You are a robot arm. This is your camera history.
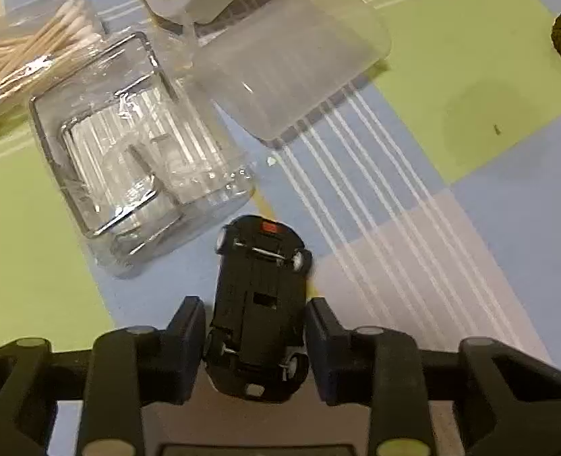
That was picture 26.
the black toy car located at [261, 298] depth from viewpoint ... 6 inches
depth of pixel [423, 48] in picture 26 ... 9 inches
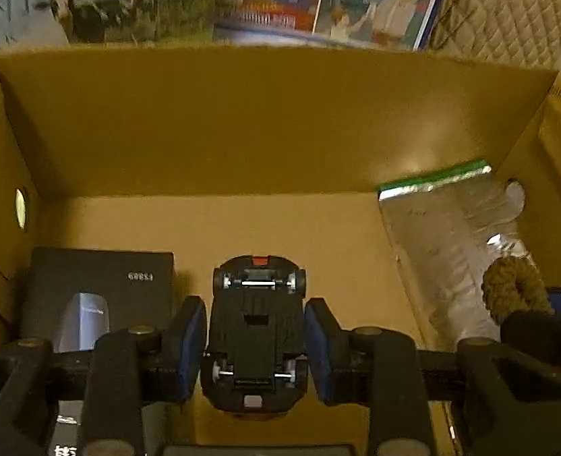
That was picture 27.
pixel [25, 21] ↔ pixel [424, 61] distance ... 10 inches
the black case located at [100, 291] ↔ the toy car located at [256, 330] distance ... 5 inches
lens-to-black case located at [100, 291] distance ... 10 inches
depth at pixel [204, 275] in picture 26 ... 7 inches
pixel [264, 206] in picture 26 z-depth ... 8 inches
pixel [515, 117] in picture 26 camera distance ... 9 inches
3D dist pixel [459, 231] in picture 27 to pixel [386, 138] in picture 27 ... 3 inches
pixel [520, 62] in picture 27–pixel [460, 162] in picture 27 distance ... 20 inches
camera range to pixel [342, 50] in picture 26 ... 8 inches
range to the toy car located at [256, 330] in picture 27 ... 6 inches
